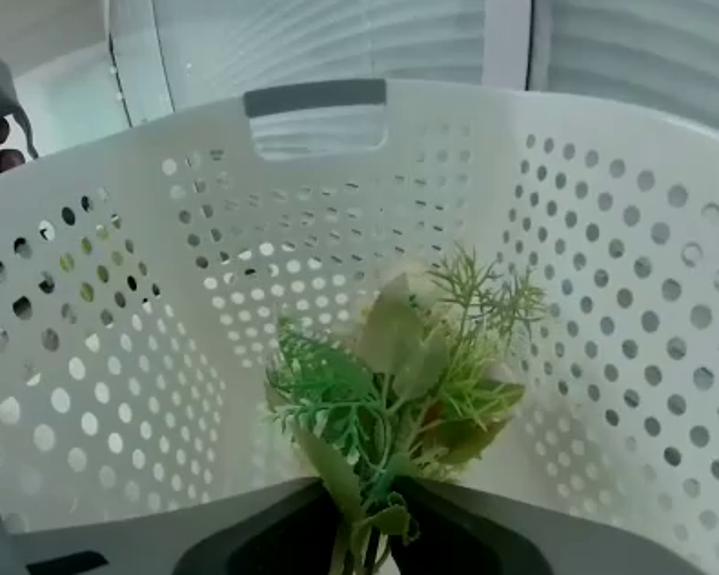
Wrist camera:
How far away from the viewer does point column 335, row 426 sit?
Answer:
0.097 metres
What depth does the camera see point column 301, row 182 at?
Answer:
0.161 metres
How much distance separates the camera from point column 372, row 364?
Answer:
0.105 metres
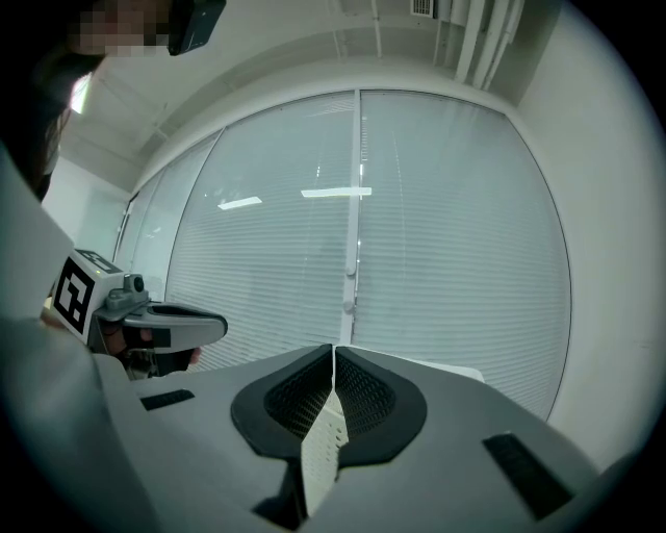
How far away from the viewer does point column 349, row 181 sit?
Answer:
0.563 metres
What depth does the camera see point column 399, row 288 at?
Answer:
0.456 metres
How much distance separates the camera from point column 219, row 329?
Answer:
0.138 metres
